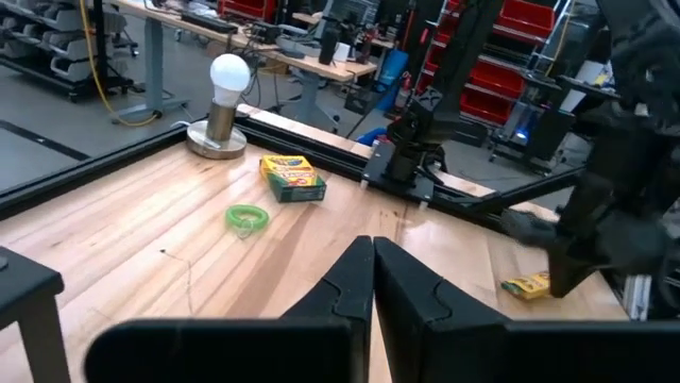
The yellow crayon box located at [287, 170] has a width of 8 centimeters.
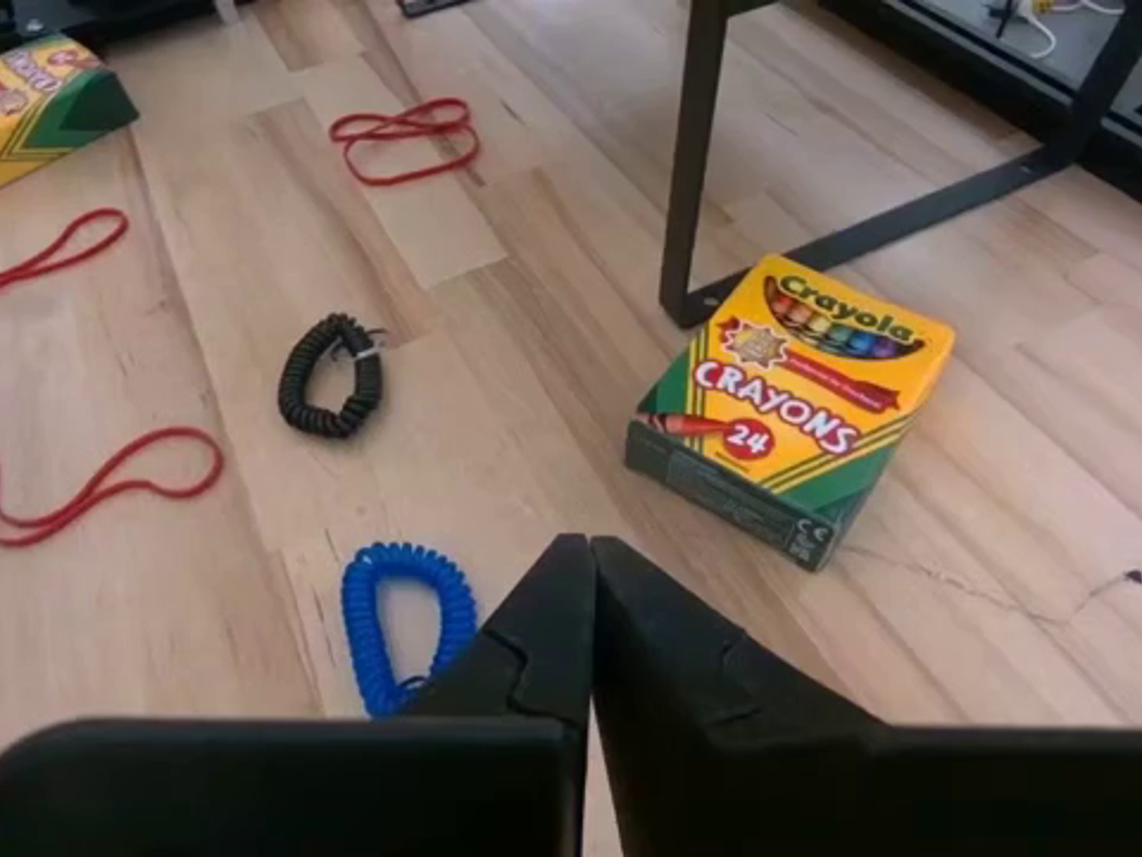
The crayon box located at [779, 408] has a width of 7 centimeters.
